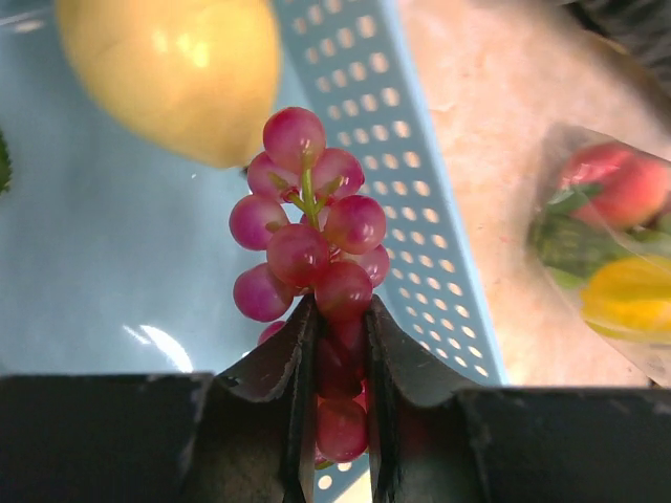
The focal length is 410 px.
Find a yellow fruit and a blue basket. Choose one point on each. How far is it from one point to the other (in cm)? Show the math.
Yellow fruit: at (182, 70), depth: about 13.6 cm
Blue basket: at (122, 261), depth: about 19.6 cm
Offset across the image: about 8.4 cm
Depth offset = 19.6 - 13.6 = 6.0 cm
Straight-line distance = sqrt(offset across the image^2 + depth offset^2) = sqrt(8.4^2 + 6.0^2) = 10.3 cm
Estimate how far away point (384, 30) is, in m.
0.16
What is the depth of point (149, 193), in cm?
19.7
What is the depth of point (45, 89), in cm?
17.1
